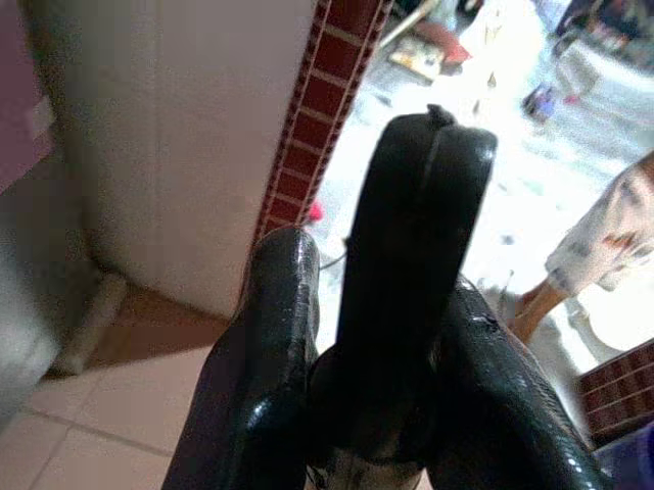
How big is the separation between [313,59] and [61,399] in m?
0.769

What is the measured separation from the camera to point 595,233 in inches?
38.18

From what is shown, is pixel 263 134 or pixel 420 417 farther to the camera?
pixel 263 134

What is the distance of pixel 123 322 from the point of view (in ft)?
2.883

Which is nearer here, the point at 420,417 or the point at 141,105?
the point at 420,417

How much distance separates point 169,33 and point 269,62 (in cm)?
12.7

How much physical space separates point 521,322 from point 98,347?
107.7 centimetres

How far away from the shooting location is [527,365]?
0.060 m

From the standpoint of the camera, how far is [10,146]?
45.5 cm

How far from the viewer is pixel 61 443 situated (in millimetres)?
742

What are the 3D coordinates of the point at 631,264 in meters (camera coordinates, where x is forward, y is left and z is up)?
(1.004, -0.733, -0.049)

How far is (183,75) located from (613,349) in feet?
4.254

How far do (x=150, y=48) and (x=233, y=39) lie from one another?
118 millimetres

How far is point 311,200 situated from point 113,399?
56.4cm

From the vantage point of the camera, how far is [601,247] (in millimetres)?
971

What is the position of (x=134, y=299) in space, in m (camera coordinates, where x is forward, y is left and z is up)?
(0.914, 0.434, -0.122)

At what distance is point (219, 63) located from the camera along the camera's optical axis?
0.504 meters

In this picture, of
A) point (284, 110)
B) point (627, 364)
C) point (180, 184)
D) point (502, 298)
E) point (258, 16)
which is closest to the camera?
point (258, 16)

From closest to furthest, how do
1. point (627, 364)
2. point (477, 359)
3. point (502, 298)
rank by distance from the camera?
point (477, 359)
point (627, 364)
point (502, 298)

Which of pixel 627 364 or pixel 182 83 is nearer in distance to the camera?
pixel 182 83

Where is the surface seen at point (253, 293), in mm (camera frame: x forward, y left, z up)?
(72, 13, -9)

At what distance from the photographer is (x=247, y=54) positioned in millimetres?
486

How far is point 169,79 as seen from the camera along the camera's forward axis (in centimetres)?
53.8
